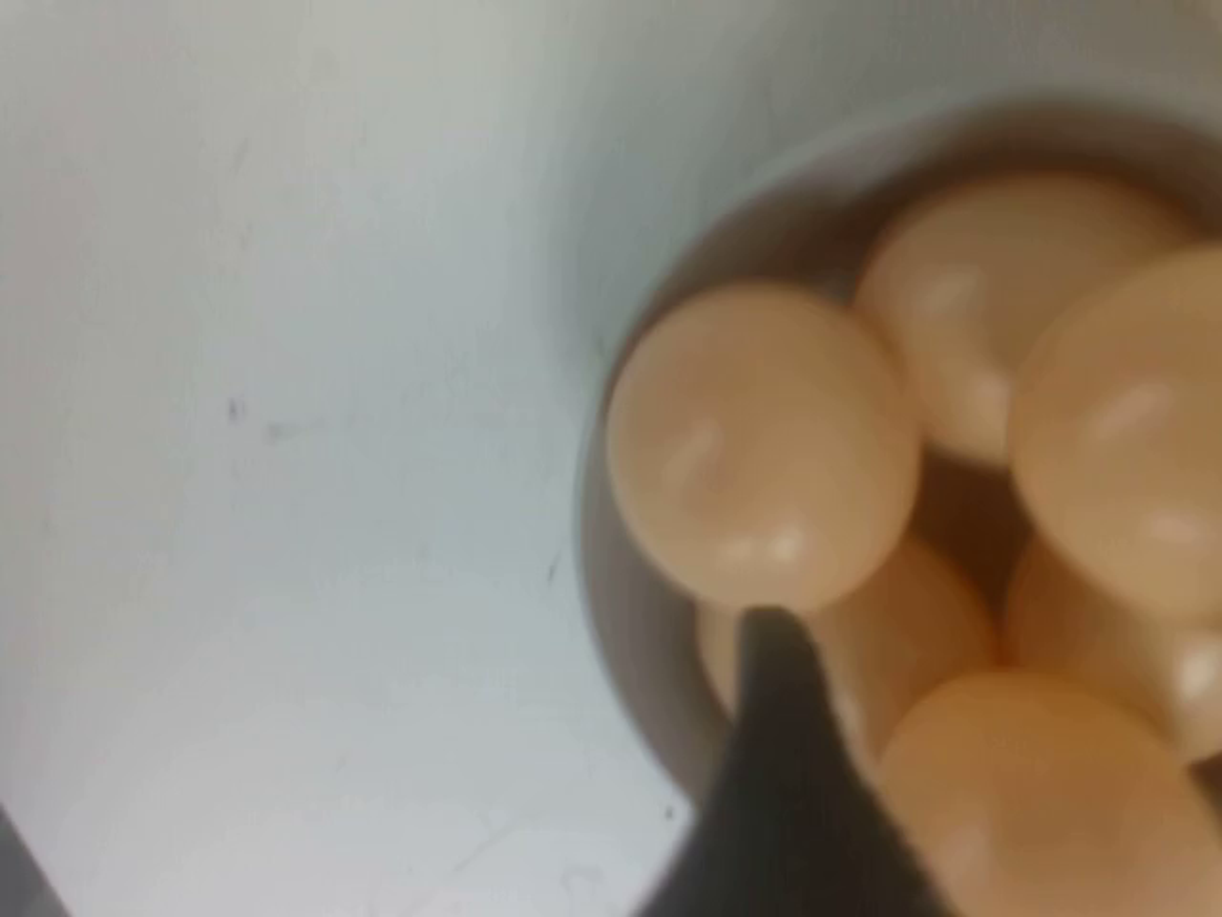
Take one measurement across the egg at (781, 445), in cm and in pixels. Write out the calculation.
Actual span ≈ 4.3 cm
Opposite edges: (606, 445), (917, 445)
Apparent span = 917 - 606 = 311 px
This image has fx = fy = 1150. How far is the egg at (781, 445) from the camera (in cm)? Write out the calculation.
Depth = focal length · actual span / apparent span = 1150 · 4.3 / 311 = 15.9 cm
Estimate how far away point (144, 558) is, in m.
0.28
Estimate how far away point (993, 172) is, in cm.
16.4
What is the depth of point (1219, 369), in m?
0.12
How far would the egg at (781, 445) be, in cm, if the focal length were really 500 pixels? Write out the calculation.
Depth = focal length · actual span / apparent span = 500 · 4.3 / 311 = 6.9 cm
